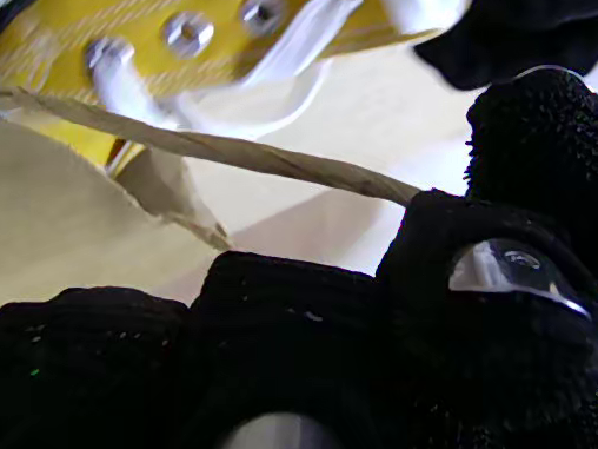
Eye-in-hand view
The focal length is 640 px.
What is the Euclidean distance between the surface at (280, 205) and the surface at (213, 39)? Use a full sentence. The real-world distance between the surface at (280, 205) and the surface at (213, 39) is approximately 40.7 cm.
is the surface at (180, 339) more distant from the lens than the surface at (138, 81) no
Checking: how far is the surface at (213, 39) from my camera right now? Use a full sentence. Seen from the camera, the surface at (213, 39) lies at a depth of 14.3 cm.
